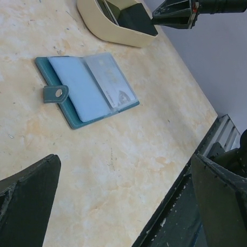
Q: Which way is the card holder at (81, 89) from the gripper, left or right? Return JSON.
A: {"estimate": "left"}
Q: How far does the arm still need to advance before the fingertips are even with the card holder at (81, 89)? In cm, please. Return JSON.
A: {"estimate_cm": 16.1}
